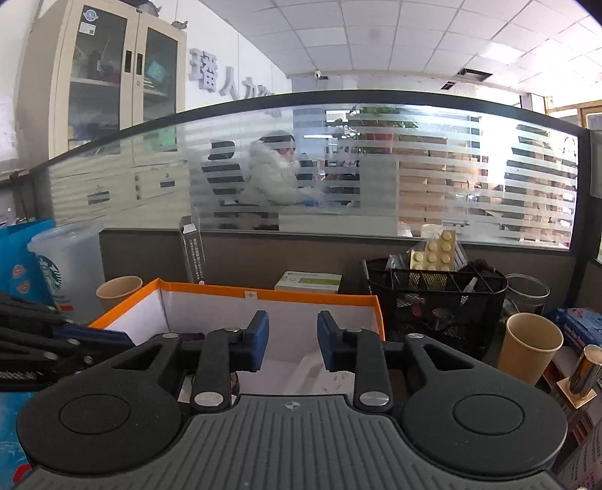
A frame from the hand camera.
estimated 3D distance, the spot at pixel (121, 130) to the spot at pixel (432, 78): 5028 millimeters
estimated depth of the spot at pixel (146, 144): 470 millimeters
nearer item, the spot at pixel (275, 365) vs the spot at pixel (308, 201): the spot at pixel (275, 365)
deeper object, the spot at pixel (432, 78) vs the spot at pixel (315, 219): the spot at pixel (432, 78)
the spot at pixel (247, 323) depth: 331 millimeters
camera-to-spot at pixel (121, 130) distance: 478 millimeters
